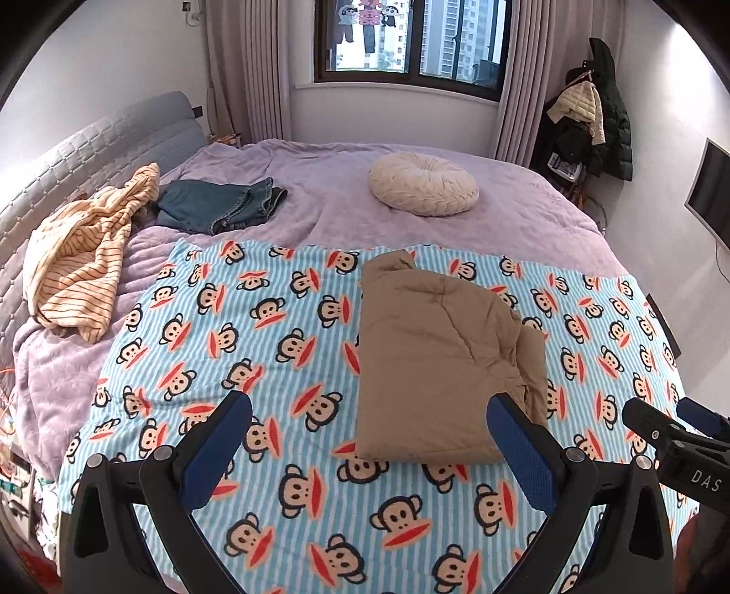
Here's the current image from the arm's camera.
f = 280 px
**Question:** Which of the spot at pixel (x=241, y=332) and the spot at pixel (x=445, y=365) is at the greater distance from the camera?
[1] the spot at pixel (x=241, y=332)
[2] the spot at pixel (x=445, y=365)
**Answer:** [1] the spot at pixel (x=241, y=332)

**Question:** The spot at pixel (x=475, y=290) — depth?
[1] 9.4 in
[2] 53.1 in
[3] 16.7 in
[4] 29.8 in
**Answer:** [3] 16.7 in

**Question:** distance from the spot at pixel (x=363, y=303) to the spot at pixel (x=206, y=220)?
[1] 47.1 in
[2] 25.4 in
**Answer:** [2] 25.4 in

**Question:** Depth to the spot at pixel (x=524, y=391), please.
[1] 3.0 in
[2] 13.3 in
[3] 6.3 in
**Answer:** [2] 13.3 in

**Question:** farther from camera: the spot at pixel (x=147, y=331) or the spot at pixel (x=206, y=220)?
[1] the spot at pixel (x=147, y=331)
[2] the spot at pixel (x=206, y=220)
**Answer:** [2] the spot at pixel (x=206, y=220)

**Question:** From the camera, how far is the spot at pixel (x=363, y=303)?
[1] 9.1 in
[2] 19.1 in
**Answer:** [2] 19.1 in

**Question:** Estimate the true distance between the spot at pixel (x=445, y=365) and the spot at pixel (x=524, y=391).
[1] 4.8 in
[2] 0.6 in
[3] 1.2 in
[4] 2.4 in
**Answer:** [1] 4.8 in

